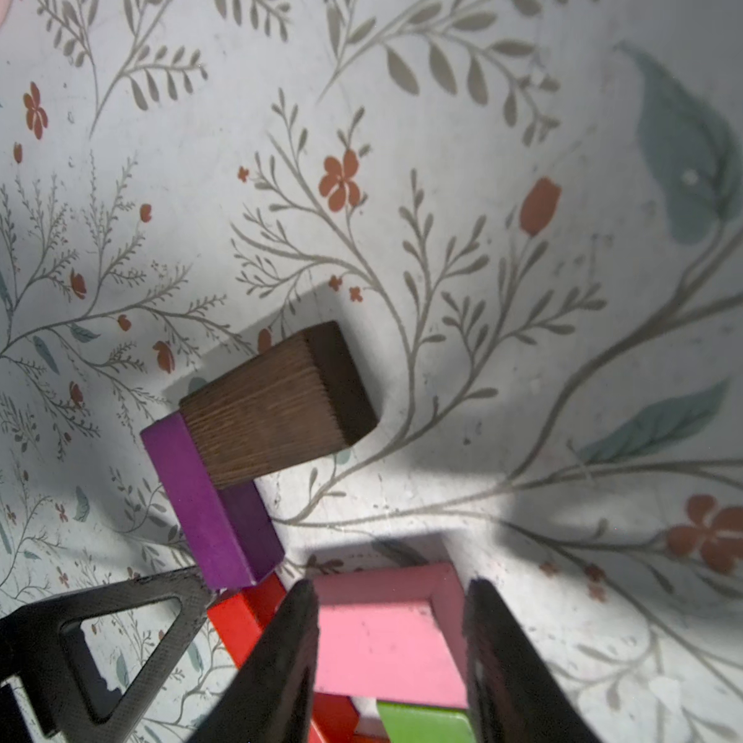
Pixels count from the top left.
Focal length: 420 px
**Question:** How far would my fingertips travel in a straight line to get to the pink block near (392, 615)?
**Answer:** 0.01 metres

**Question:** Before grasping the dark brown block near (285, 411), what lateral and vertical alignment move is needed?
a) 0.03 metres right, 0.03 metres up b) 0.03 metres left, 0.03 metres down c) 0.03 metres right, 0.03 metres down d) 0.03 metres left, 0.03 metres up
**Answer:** d

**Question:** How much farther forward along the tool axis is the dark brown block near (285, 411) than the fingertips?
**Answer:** 0.03 metres

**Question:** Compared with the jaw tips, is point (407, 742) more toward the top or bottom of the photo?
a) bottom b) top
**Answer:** a

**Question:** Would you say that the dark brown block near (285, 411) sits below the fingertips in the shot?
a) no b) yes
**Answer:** a

